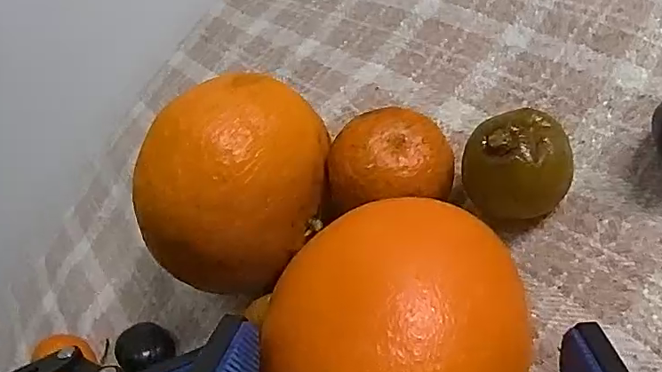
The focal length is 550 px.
1. Moving your eyes upward from the bottom of the picture, which do you hit first: the green-brown fruit located at (x=516, y=166) or the large orange located at (x=398, y=322)?
the large orange
2. Camera's view: is rightward or leftward the way to push the large orange located at (x=398, y=322) so it ends up touching the green-brown fruit located at (x=516, y=166)?
rightward
3. A gripper sweeps horizontally across the image from the left edge to the right edge. Which does it pass first, the green-brown fruit located at (x=516, y=166) or the large orange located at (x=398, y=322)?
the large orange
